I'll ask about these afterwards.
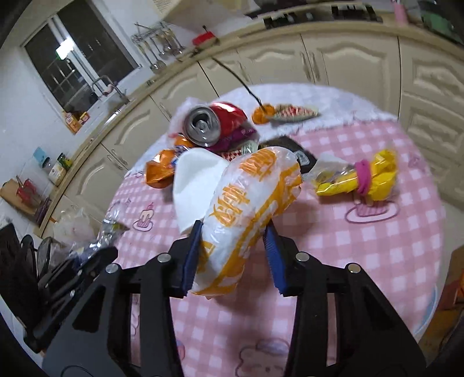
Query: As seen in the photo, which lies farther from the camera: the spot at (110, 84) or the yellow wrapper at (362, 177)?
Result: The spot at (110, 84).
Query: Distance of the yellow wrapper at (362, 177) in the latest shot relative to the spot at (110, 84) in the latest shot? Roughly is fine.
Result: Approximately 158cm.
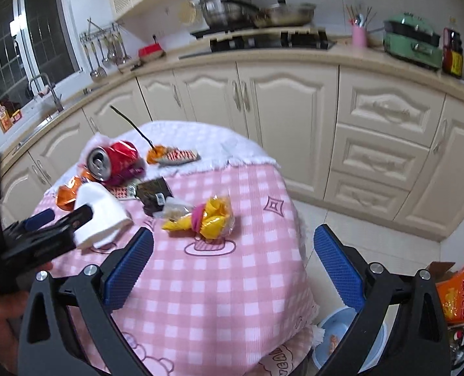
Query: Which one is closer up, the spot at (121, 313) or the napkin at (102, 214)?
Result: The spot at (121, 313).
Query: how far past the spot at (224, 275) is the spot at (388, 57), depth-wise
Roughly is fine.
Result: Approximately 28cm.
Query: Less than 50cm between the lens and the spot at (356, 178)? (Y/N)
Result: N.
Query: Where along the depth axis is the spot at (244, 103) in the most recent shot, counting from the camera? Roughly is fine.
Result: Approximately 82cm.
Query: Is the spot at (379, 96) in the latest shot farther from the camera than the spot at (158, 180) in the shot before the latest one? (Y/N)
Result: Y.
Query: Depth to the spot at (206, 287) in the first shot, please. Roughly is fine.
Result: Approximately 10cm.
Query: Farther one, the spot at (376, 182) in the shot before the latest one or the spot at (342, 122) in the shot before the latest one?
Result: The spot at (342, 122) in the shot before the latest one.
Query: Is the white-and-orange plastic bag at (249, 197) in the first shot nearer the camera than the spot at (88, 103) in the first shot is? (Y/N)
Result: Y.
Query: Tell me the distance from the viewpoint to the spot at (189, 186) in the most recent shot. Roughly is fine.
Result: Approximately 28cm.
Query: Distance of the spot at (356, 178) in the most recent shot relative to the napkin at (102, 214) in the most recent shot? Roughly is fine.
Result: Approximately 89cm.
